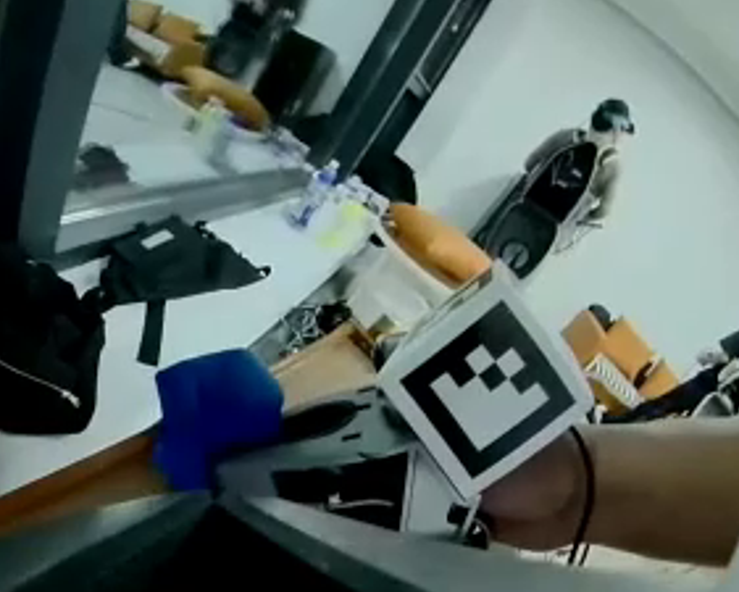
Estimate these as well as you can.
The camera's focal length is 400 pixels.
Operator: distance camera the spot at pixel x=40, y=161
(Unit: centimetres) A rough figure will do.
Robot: Around 35 cm.
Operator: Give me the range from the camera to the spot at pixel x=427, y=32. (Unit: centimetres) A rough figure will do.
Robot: Around 169 cm.
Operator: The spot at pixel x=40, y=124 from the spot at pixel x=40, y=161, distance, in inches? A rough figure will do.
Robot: Around 2 in.
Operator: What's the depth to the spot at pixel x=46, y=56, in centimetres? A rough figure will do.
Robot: Around 28 cm.
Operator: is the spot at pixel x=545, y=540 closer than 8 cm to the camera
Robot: No.
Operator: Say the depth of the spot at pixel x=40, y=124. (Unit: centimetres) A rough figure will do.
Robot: Around 32 cm.
